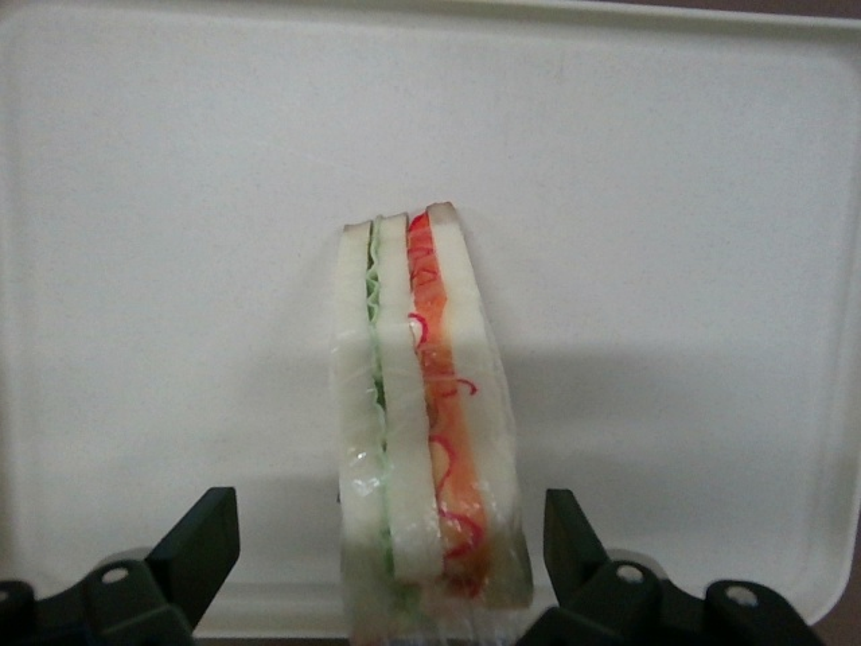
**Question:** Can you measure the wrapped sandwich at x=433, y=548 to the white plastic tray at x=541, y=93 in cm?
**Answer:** 18 cm.

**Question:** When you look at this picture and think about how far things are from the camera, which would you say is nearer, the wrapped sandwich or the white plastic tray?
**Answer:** The wrapped sandwich.

